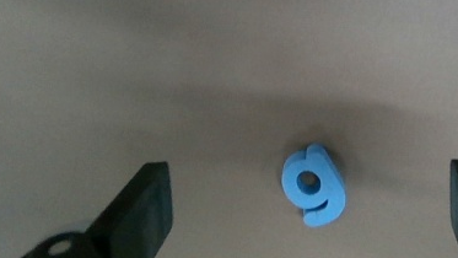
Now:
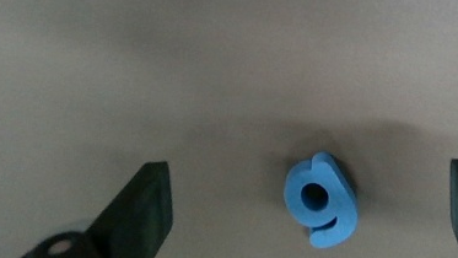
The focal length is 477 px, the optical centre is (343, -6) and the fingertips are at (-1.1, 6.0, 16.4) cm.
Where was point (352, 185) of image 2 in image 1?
[342, 170]
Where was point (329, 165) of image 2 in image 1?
[322, 155]
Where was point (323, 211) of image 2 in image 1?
[316, 195]
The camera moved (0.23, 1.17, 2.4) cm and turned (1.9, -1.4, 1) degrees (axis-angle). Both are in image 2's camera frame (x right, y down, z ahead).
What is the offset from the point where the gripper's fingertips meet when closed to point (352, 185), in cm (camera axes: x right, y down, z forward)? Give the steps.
Match in image 1: (342, 170)
Lens distortion: small
Without the rotation = (342, 170) rotated by (-1.9, 1.4, -1) degrees = (357, 188)
Disparity in x = 357 - 352 = 5 px, too small to triangulate
Depth by eye ≈ 18.8 cm
Right of the camera = (x - centre x) * depth / focal length = (352 - 343) * 18.8 / 477 = 0.4 cm
Down from the camera = (y - centre y) * depth / focal length = (185 - (-6)) * 18.8 / 477 = 7.5 cm
From the fingertips = (right, down, depth) - fingertips = (0.4, 7.5, 18.8) - (-1.1, 6.0, 16.4) = (1.5, 1.5, 2.4) cm
If I closed now, would that point be between the fingertips? no
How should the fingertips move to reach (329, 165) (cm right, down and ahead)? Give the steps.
Match in image 1: (322, 155)
Lens distortion: small
Without the rotation = (322, 155) rotated by (-1.9, 1.4, -1) degrees = (336, 173)
Disparity in y = 173 - 165 = 8 px, too small to triangulate
Depth by eye ≈ 17.8 cm
Right of the camera = (x - centre x) * depth / focal length = (329 - 343) * 17.8 / 477 = -0.5 cm
Down from the camera = (y - centre y) * depth / focal length = (165 - (-6)) * 17.8 / 477 = 6.4 cm
From the fingertips = (right, down, depth) - fingertips = (-0.5, 6.4, 17.8) - (-1.1, 6.0, 16.4) = (0.6, 0.4, 1.4) cm
If I closed now, would that point be between the fingertips? maybe
